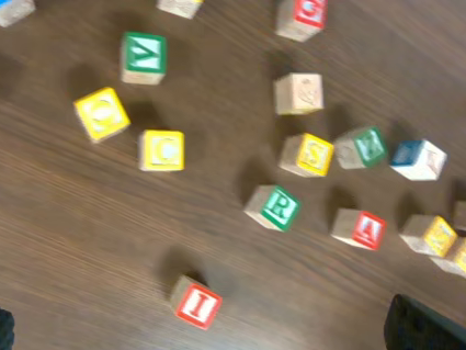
If this photo were mirrored horizontally, would the yellow-faced wooden block located at column 98, row 108 appear to the right or left of the yellow block located at column 315, row 155?
right
A puck slides from the yellow block located at column 315, row 155 horizontally toward the left border of the image. Will it go over the image's central vertical line?
yes
To get the yellow-faced wooden block located at column 98, row 108 centred in the shot as soon as possible, should the camera turn left or right?
left
